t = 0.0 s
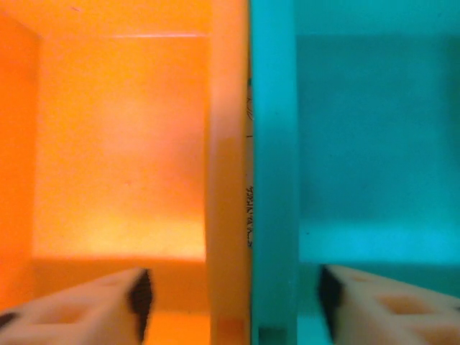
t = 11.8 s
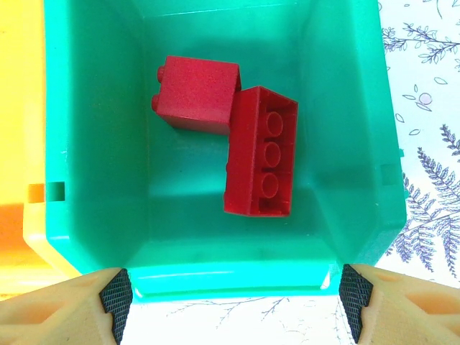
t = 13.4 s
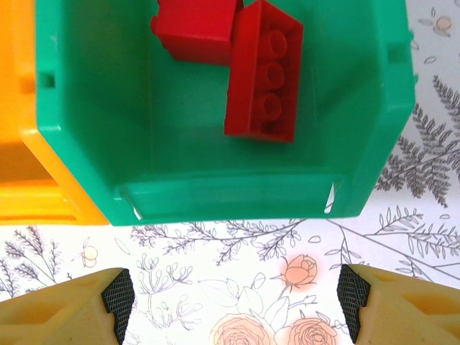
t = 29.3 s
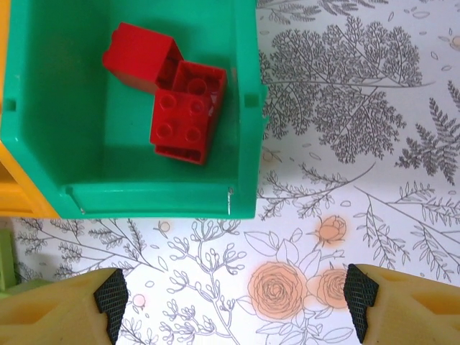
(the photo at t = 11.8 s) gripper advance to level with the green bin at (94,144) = 4 centimetres
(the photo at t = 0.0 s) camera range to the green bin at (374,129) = 14 centimetres
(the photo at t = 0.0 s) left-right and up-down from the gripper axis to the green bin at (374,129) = 7 centimetres to the right, then 3 centimetres up
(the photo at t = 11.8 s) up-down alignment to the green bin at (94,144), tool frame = 3 centimetres up
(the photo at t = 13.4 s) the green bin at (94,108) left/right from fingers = 6 centimetres to the left
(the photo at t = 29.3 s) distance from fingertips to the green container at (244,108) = 7 centimetres
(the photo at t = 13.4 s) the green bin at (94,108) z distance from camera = 11 centimetres
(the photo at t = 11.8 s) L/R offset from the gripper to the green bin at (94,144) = 6 centimetres to the left
